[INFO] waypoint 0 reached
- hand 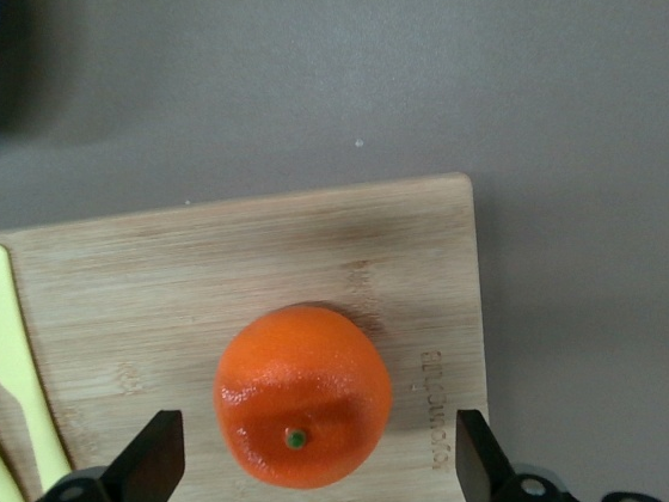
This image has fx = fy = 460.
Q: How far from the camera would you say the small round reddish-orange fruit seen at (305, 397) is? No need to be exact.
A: 174 mm
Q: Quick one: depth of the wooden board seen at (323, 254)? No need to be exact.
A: 220 mm
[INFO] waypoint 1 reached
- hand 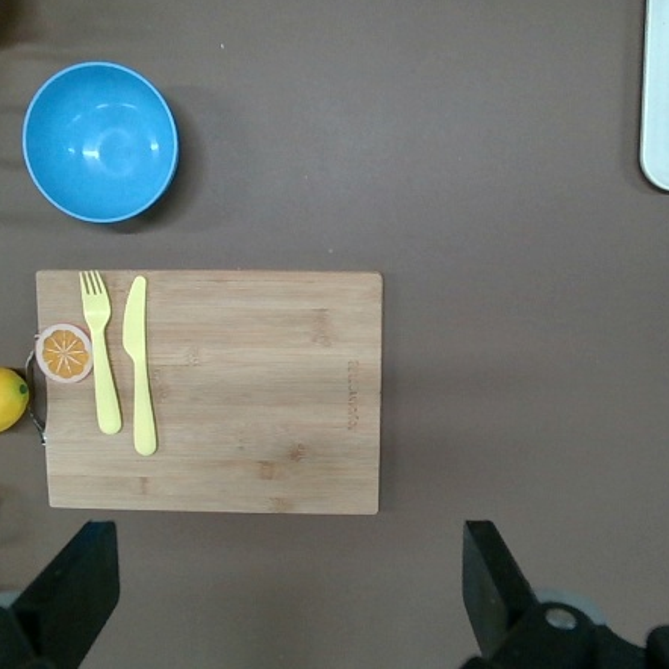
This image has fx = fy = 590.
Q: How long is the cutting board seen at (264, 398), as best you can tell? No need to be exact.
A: 342 mm
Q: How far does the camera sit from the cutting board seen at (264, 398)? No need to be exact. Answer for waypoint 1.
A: 566 mm
